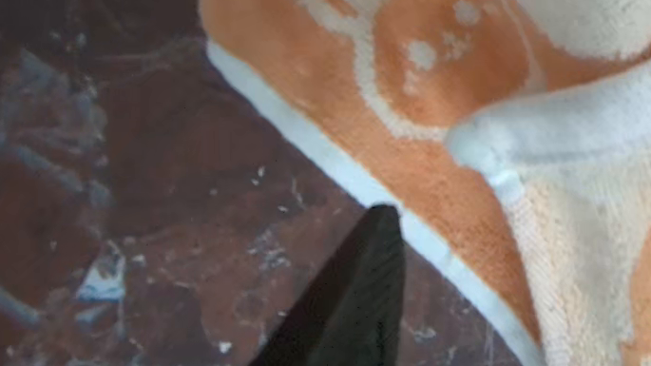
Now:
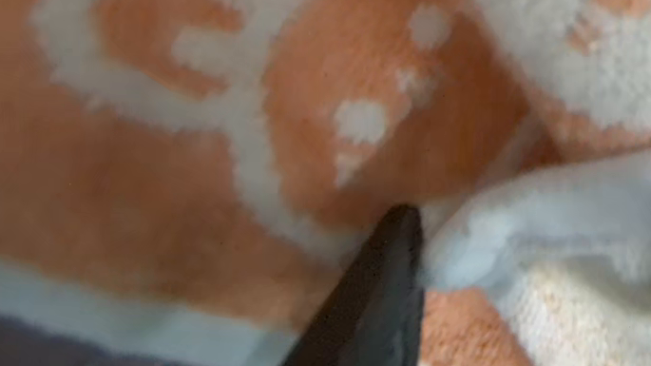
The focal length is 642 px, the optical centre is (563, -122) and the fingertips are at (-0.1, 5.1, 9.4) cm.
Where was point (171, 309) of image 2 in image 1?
[312, 127]
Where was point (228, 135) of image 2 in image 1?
[354, 40]
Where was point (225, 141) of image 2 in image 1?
[352, 43]
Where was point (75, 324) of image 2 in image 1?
[271, 114]
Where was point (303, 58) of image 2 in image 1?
[396, 10]
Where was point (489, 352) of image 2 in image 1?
[489, 250]
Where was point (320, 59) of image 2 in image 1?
[404, 13]
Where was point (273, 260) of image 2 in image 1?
[366, 123]
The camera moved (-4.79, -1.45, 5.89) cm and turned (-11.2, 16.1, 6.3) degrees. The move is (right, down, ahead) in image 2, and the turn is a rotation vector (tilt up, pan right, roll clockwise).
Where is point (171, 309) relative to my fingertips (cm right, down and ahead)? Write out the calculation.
In image 1: (312, 127)
Lens distortion: small
Corrected for the turn = (312, 127) rotated by (11.2, -16.1, -6.3) degrees = (124, 56)
Shift in y = 56 - 309 = -253 px
Pixels from centre = 56 - (-122) = 178 px
Depth = (focal length * move down - pixels from centre * move ahead) / shift = (642 * (-1.45) - 178 * 5.89) / (-253) = (-930.9 - 1048.42) / (-253) = -1979.32 / (-253) = 7.8 cm
Right of the camera ≈ -4.8 cm
Down from the camera ≈ 4.9 cm
From the fingertips = (right, down, depth) - fingertips = (-4.8, 4.9, 7.8) - (-0.1, 5.1, 9.4) = (-4.7, -0.2, -1.6) cm
Between the fingers? maybe
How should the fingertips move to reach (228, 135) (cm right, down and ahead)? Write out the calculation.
In image 1: (354, 40)
Lens distortion: small
Corrected for the turn = (354, 40) rotated by (11.2, -16.1, -6.3) degrees = (156, -41)
Shift in y = -41 - 135 = -176 px
Pixels from centre = -41 - (-122) = 81 px
Depth = (focal length * move down - pixels from centre * move ahead) / shift = (642 * (-1.45) - 81 * 5.89) / (-176) = (-930.9 - 477.09) / (-176) = -1407.99 / (-176) = 8.0 cm
Right of the camera ≈ -4.2 cm
Down from the camera ≈ 3.0 cm
From the fingertips = (right, down, depth) - fingertips = (-4.2, 3.0, 8.0) - (-0.1, 5.1, 9.4) = (-4.1, -2.1, -1.4) cm
Between the fingers? no
